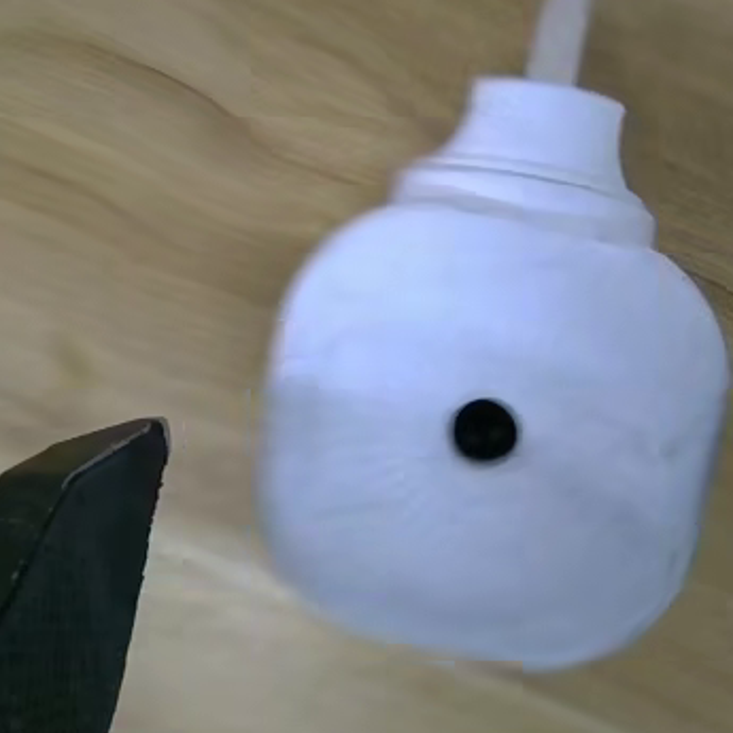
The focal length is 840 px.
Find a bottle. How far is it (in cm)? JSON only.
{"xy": [498, 385], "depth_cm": 9.0}
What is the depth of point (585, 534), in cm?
9.2
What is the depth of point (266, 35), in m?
0.136
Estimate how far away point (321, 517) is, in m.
0.098
